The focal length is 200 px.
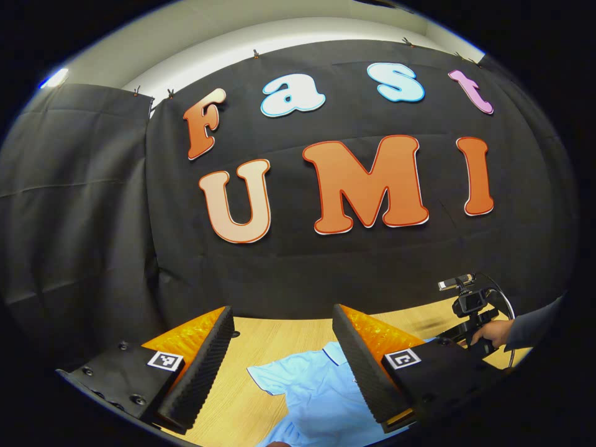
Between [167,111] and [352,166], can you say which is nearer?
[352,166]

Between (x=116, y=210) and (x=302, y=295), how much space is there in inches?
36.15

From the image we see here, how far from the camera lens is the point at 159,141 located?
73.7 centimetres

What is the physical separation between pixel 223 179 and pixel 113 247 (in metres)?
0.626

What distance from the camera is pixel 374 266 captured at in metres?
0.613

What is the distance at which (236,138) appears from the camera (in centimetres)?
64.8

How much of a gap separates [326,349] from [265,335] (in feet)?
0.783

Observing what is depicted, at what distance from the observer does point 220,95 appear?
64.8 cm

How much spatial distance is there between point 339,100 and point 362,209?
0.423m

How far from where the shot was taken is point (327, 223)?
0.601 meters

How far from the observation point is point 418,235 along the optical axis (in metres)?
0.536

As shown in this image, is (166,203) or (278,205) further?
(166,203)

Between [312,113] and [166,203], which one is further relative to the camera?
[166,203]

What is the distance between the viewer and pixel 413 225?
0.537 meters

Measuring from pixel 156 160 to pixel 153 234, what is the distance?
0.424 m

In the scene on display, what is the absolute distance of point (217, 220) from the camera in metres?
0.701

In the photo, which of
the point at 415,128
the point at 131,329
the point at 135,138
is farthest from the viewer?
the point at 135,138

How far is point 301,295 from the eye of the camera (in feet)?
2.237

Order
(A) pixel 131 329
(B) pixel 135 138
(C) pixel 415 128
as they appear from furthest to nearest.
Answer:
(B) pixel 135 138
(A) pixel 131 329
(C) pixel 415 128

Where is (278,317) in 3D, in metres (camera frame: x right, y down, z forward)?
(-0.072, 0.427, 0.710)

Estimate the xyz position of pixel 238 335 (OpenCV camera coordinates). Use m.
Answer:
(-0.208, 0.461, 0.588)

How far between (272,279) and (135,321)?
754 millimetres

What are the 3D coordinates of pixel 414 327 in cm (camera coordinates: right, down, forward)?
(38.8, 37.5, 47.9)
